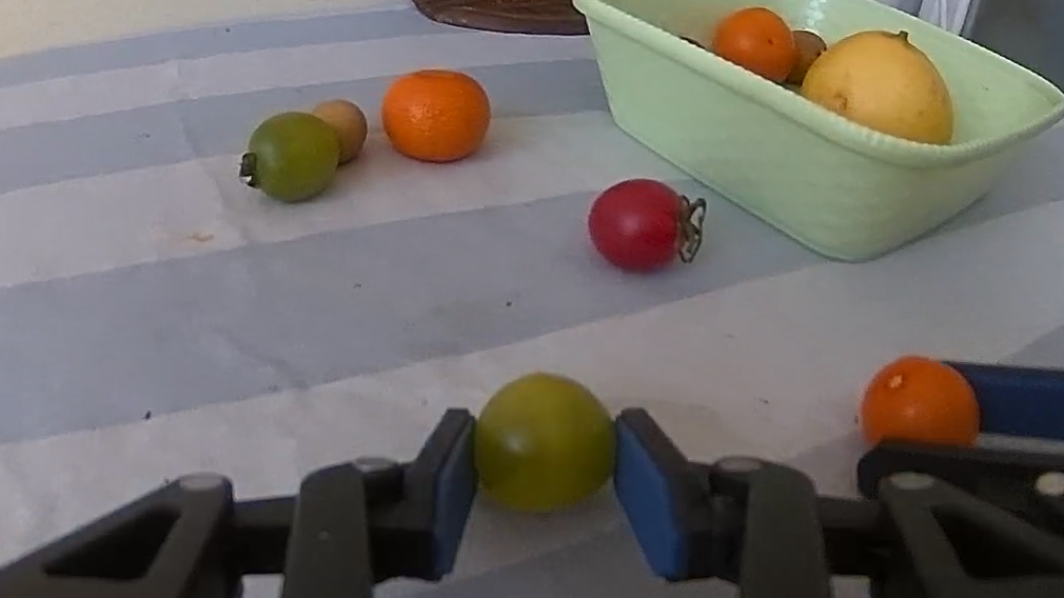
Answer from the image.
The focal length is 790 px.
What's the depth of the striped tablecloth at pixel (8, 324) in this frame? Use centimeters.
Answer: Approximately 18 cm.
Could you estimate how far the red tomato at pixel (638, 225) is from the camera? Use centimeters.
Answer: Its depth is about 22 cm.
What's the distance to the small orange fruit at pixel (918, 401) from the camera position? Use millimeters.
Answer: Around 166 mm.
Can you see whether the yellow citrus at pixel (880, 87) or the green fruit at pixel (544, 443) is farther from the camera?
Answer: The more distant is the yellow citrus.
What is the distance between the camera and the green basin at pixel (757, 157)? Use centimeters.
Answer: It's 25 cm away.
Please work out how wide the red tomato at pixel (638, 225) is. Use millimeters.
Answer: 34 mm or so.
